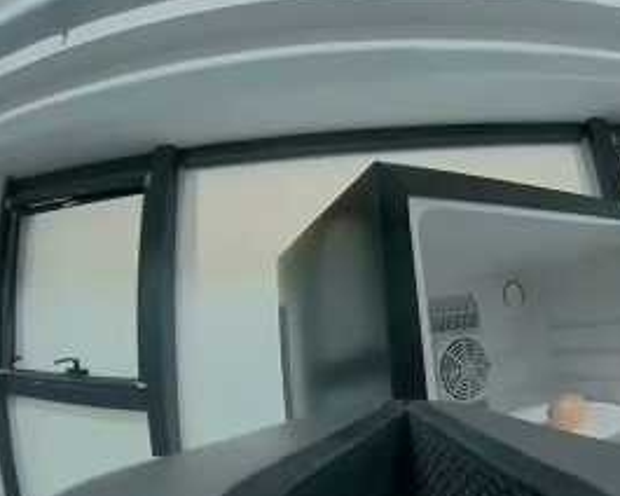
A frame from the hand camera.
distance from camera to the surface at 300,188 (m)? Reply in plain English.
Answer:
Roughly 1.26 m.
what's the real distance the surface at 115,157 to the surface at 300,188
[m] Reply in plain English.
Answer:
Just about 0.79 m.
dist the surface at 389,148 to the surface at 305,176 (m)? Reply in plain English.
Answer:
Estimated: 0.32 m.
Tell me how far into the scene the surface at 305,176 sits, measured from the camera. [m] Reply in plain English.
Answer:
About 1.26 m from the camera.
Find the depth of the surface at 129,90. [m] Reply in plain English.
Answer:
That's 1.12 m.
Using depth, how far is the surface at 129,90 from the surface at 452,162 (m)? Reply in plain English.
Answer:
1.15 m
